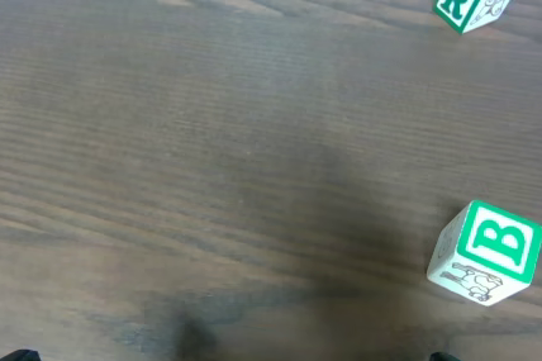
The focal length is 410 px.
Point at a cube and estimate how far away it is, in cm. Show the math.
Position in the image: (483, 264)
Opposite edges: (469, 298), (504, 211)
Size in the image = sqrt((504 - 469)**2 + (298 - 211)**2) = 94 px
True size ~ 4.0 cm
Distance = focal length * true size / size in the image = 410 * 4.0 / 94 = 17.4 cm
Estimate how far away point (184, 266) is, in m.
0.196
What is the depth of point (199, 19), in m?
0.271
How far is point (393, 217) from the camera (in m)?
0.205
